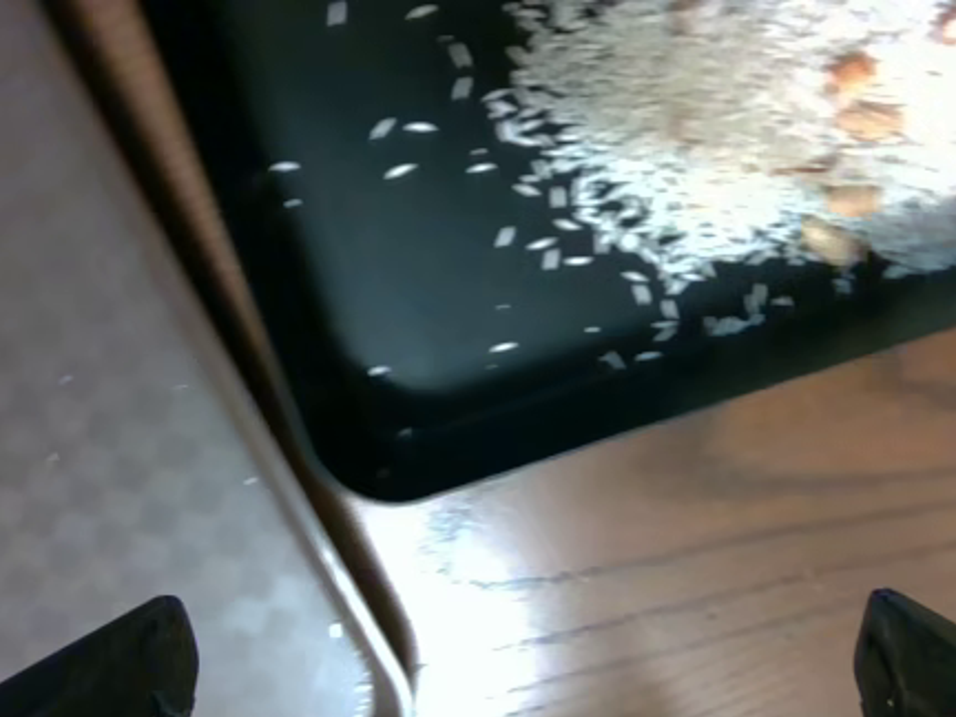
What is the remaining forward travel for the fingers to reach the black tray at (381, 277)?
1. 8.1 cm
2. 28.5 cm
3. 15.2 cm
3
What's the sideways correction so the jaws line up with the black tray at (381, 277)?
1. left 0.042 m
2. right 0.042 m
1
